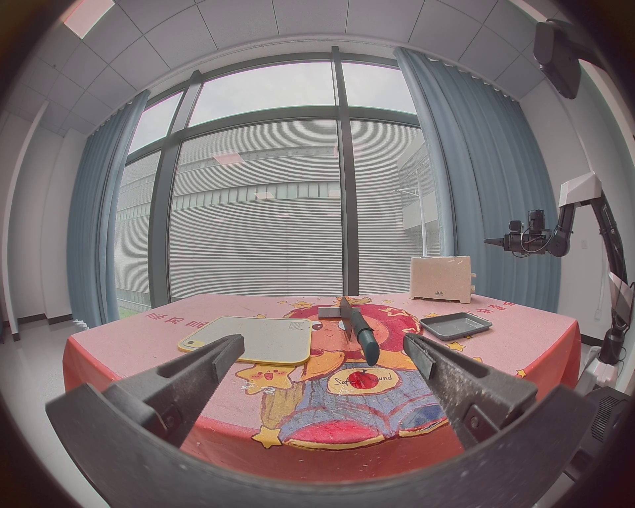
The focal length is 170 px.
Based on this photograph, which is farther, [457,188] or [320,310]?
[457,188]

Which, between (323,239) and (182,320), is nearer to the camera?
(182,320)

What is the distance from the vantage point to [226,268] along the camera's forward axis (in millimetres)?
1114

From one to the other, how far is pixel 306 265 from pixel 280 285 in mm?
212

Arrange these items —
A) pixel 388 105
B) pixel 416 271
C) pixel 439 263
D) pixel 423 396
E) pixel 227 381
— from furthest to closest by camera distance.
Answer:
1. pixel 388 105
2. pixel 416 271
3. pixel 439 263
4. pixel 227 381
5. pixel 423 396

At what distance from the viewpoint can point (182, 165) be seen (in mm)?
1143

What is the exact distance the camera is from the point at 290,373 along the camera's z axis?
210 mm

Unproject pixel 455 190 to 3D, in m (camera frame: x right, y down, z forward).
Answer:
(0.803, -0.366, 0.787)

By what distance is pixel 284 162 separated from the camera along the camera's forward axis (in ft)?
3.669

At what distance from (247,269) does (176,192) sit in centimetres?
94.1

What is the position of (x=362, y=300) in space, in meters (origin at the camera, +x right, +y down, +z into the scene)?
(0.168, 0.175, 0.611)

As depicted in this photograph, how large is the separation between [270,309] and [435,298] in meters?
0.571

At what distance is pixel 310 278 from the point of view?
1.103 metres

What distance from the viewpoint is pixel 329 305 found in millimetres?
571

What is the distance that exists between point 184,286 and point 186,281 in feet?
0.158

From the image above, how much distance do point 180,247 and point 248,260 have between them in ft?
2.051

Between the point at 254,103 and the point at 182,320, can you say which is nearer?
the point at 182,320

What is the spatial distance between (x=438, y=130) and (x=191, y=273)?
6.562ft

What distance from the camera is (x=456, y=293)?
1.550 ft

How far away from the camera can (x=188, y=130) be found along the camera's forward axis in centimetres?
112.0

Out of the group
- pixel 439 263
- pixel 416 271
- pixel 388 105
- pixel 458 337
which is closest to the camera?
pixel 458 337

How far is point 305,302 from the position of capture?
0.599m

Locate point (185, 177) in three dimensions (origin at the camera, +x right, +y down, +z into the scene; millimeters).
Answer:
(-1095, -634, 1140)
